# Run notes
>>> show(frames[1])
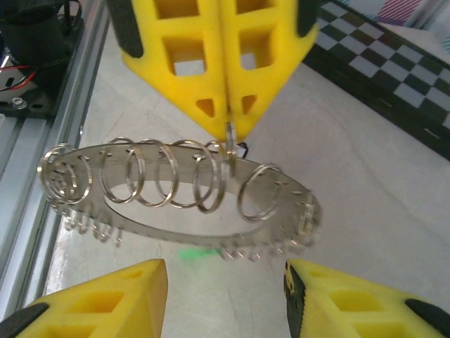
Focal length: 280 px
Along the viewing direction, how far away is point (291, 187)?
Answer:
about 10.0cm
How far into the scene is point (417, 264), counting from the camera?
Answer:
about 30.5cm
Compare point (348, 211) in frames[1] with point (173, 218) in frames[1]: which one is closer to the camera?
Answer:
point (173, 218) in frames[1]
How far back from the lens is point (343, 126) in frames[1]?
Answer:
about 40.5cm
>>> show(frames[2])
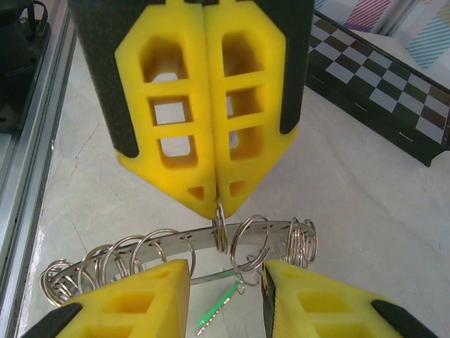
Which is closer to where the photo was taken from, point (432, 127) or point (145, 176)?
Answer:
point (145, 176)
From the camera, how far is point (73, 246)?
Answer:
about 23.9cm
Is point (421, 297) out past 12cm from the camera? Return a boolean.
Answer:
true
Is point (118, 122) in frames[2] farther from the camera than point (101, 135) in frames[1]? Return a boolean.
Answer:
false
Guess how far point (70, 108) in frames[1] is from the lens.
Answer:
about 32.8cm
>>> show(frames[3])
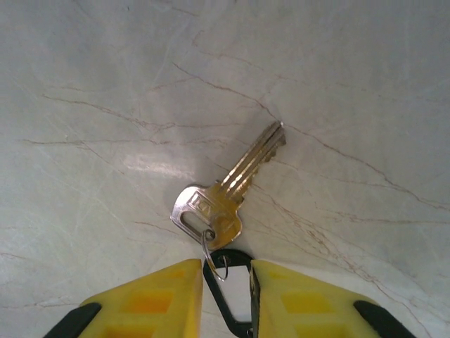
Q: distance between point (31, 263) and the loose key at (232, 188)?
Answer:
about 11.1cm
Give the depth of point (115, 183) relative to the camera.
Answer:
about 10.3cm
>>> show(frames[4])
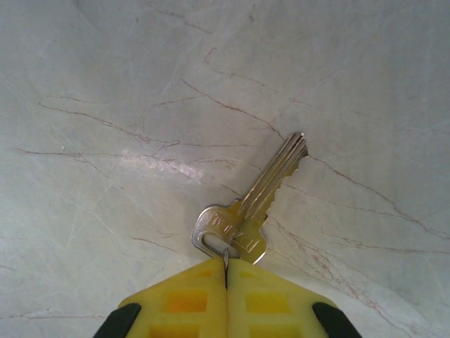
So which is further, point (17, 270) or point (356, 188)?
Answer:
point (17, 270)
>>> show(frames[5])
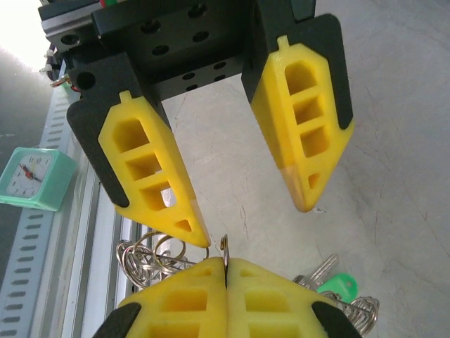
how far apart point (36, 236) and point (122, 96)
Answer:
about 27.4cm
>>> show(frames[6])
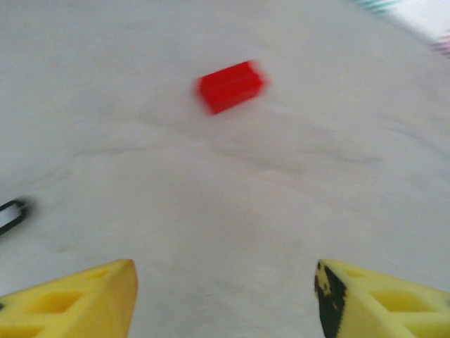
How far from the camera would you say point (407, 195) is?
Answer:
about 27.8cm
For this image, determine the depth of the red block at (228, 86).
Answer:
about 25.7cm
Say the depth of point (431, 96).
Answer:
about 35.2cm
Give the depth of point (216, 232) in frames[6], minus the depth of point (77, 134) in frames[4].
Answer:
12.5cm
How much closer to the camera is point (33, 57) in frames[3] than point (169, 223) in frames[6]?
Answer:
11.9cm
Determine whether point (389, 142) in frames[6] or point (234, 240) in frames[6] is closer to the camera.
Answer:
point (234, 240) in frames[6]
